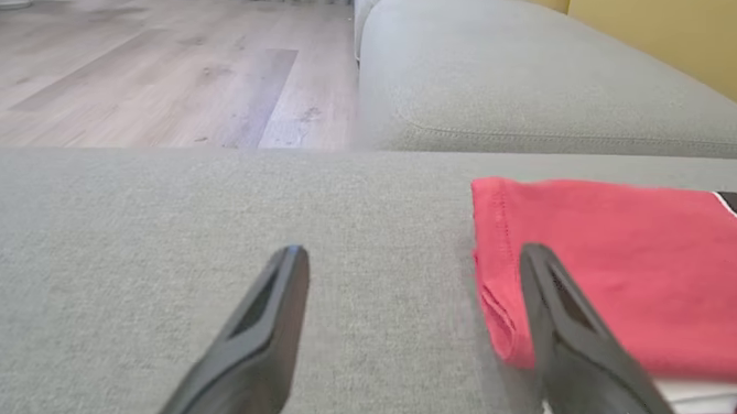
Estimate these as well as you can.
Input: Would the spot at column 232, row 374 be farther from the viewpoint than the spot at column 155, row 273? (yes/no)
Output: No
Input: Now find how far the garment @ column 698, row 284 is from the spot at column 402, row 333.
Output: Roughly 13.2 cm
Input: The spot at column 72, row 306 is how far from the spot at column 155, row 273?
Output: Roughly 3.9 cm
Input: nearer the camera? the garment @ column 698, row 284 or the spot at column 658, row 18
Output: The garment @ column 698, row 284
